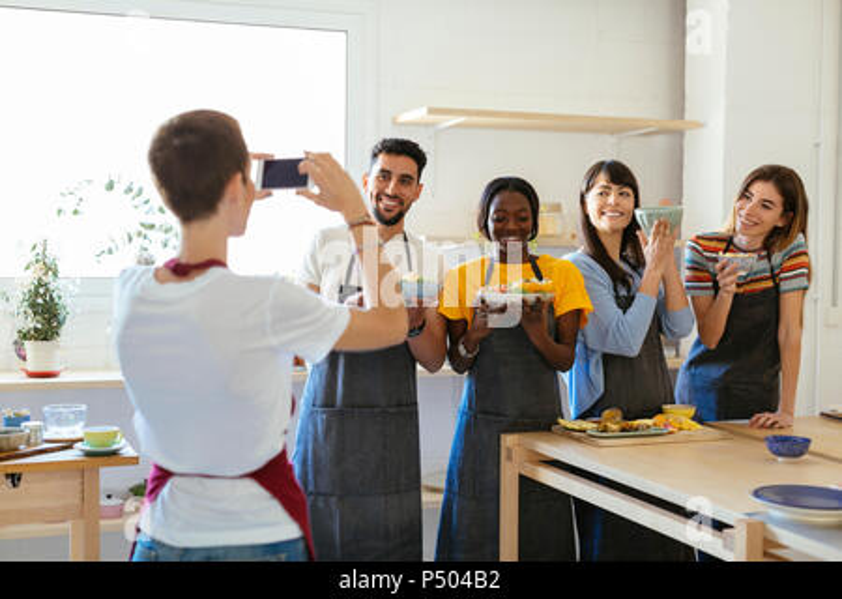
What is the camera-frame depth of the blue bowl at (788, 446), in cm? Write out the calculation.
Edge pixels: (764, 442), (811, 444)
True size parallel to the image plane: about 10.9 cm
Size in the image = sqrt((811 - 764)^2 + (444 - 442)^2) = 47 px
Focal length: about 940 px
Distance from the camera = focal length * true size / size in the image = 940 * 10.9 / 47 = 218.0 cm
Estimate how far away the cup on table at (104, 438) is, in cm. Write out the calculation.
Edge pixels: (83, 438), (121, 436)
True size parallel to the image plane: about 9.9 cm
Size in the image = sqrt((121 - 83)^2 + (438 - 436)^2) = 38 px
Distance from the camera = focal length * true size / size in the image = 940 * 9.9 / 38 = 244.9 cm
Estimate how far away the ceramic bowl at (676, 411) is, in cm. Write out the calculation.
Edge pixels: (662, 407), (695, 412)
True size parallel to the image plane: about 9.3 cm
Size in the image = sqrt((695 - 662)^2 + (412 - 407)^2) = 33 px
Distance from the camera = focal length * true size / size in the image = 940 * 9.3 / 33 = 264.9 cm
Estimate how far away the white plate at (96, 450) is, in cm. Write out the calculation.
Edge pixels: (73, 447), (125, 445)
True size parallel to the image plane: about 13.2 cm
Size in the image = sqrt((125 - 73)^2 + (447 - 445)^2) = 52 px
Distance from the camera = focal length * true size / size in the image = 940 * 13.2 / 52 = 238.6 cm
